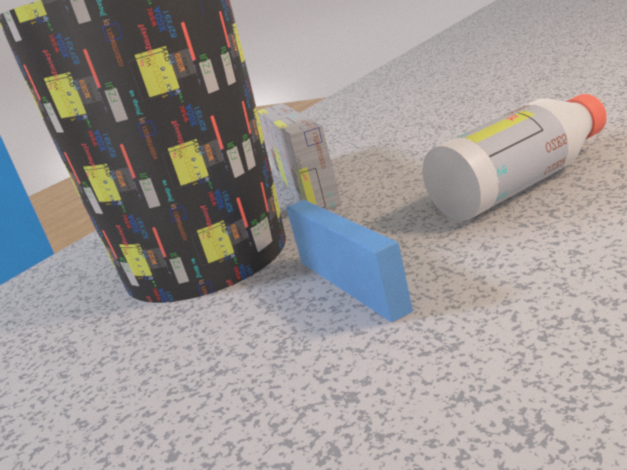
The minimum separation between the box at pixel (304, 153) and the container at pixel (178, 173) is 2.2 cm.
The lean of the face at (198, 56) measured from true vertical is 1°.
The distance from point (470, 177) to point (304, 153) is 12.8 cm.
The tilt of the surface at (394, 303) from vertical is 0°.
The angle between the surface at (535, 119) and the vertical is 56°.
